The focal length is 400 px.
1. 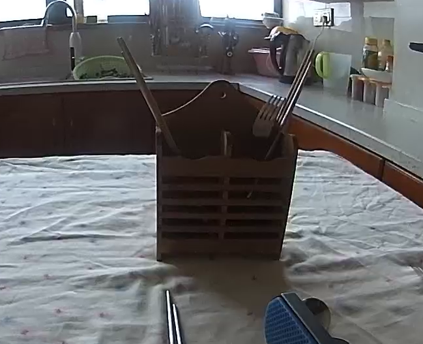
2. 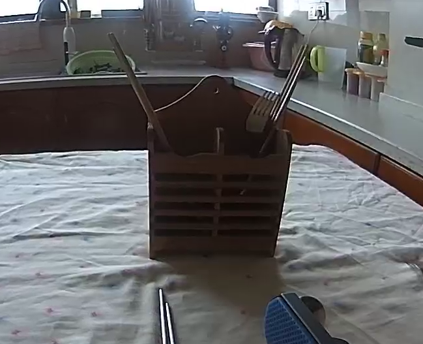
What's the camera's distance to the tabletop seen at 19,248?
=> 15.9 inches
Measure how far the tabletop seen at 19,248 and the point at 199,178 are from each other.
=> 8.4 inches
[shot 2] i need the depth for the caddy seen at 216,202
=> 16.3 inches
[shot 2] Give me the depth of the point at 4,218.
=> 18.4 inches
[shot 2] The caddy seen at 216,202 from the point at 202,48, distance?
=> 65.0 inches
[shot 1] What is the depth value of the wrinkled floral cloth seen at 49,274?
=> 14.6 inches
